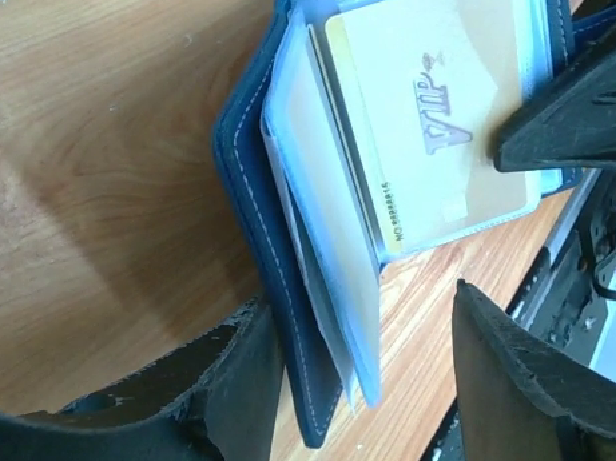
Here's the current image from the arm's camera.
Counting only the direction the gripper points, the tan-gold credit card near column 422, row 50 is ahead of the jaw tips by 60mm.
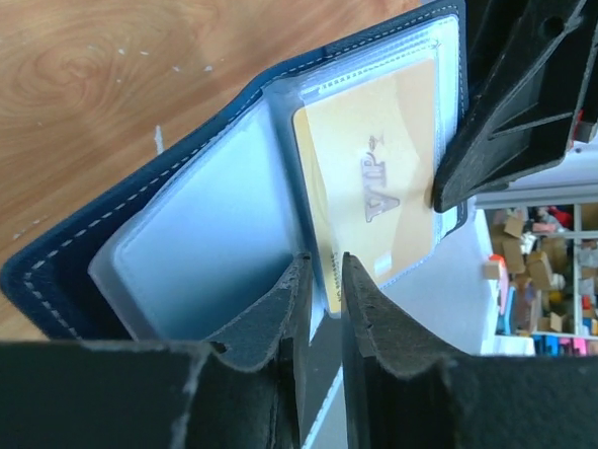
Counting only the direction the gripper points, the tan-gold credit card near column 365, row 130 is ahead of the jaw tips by 25mm.
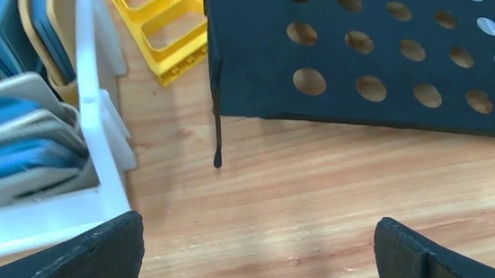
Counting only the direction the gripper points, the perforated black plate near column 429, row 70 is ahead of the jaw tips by 156mm.
